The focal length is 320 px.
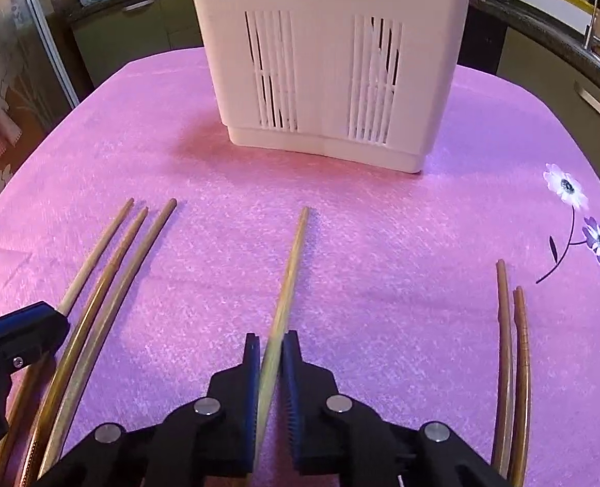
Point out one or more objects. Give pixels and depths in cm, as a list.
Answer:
- holder [331, 46]: 13.5 cm
- single chopstick [292, 257]: 15.3 cm

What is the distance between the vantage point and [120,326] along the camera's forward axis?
130 mm

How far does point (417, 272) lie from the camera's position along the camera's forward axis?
5.83 inches

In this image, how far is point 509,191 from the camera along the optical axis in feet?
0.613

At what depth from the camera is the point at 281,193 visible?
17.9cm

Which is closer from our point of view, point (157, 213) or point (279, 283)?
point (279, 283)

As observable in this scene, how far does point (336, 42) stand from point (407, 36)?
0.035 meters

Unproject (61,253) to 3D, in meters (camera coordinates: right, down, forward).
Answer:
(-0.146, 0.003, 0.156)

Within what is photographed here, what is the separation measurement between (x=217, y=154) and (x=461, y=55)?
3.062 feet

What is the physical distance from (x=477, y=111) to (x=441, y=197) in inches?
5.93

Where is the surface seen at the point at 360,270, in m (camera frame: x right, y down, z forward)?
(0.029, 0.012, 0.149)

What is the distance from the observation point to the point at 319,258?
15.3 cm

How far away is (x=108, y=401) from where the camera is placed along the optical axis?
4.24 inches

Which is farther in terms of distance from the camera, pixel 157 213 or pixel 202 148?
pixel 202 148

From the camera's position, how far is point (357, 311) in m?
0.136

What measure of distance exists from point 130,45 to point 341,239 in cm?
144.2

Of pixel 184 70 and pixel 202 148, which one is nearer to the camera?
pixel 202 148

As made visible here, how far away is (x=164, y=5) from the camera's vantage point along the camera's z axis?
3.136 ft
